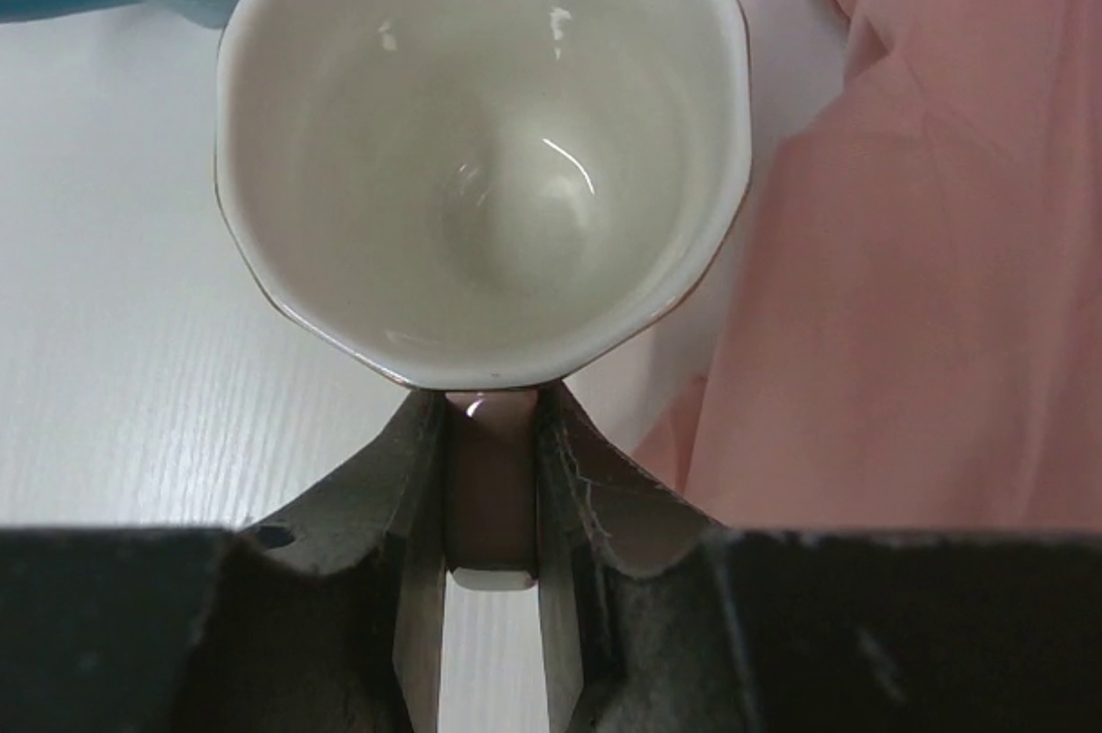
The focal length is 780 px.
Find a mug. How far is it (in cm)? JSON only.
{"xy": [485, 51], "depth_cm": 14.1}
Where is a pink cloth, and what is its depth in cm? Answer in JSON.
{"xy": [990, 367], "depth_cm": 17.7}
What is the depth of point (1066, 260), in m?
0.170
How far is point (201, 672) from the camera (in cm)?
3.1
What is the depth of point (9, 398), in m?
0.246
